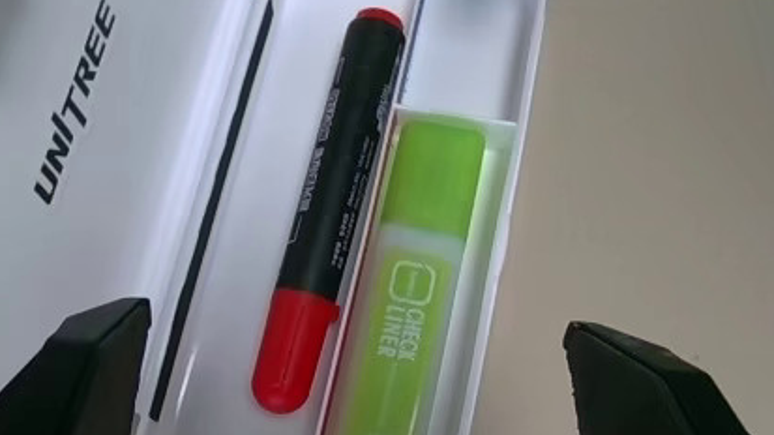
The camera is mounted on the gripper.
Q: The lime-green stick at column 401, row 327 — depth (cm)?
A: 19.6
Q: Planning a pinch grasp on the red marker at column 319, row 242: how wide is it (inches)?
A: 0.7
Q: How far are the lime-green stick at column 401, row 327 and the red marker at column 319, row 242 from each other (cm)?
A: 3.2
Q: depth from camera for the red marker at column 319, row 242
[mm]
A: 202
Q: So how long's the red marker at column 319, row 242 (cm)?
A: 12.1
